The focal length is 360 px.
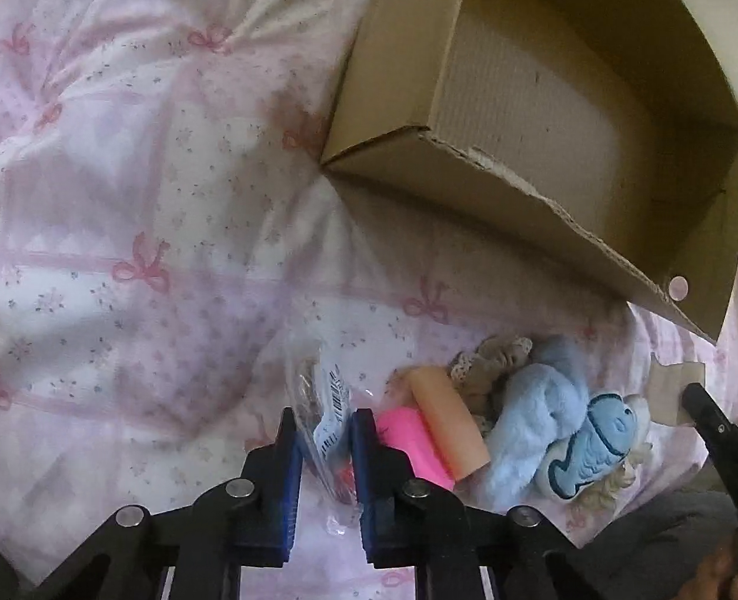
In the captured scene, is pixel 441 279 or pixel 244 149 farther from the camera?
pixel 441 279

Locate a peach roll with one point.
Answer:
(448,423)

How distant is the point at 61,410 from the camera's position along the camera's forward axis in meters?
0.10

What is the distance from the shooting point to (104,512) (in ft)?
0.31

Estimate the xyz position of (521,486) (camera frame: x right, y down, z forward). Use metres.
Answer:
(0.073, 0.084, 0.142)

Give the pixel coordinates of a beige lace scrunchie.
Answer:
(489,369)

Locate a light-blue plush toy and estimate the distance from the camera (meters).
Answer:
(554, 423), 0.140 meters

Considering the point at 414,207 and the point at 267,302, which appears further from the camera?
the point at 414,207

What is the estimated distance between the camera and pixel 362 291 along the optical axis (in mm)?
150

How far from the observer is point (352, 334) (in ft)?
0.48

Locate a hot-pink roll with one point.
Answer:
(413,446)

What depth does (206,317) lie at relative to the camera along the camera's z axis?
4.82 inches

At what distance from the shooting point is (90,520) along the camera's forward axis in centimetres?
9.0

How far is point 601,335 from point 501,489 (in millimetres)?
148

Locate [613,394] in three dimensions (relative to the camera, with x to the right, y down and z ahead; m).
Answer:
(0.129, 0.045, 0.152)

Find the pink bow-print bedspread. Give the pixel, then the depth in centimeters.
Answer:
(94, 187), 10.2 centimeters

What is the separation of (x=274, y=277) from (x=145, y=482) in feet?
0.31

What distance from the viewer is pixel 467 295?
175mm

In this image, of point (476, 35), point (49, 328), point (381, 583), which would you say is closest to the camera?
point (49, 328)

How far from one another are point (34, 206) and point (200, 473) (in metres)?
0.13

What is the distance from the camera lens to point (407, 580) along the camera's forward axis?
0.443ft

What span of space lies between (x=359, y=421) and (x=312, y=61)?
0.16 metres
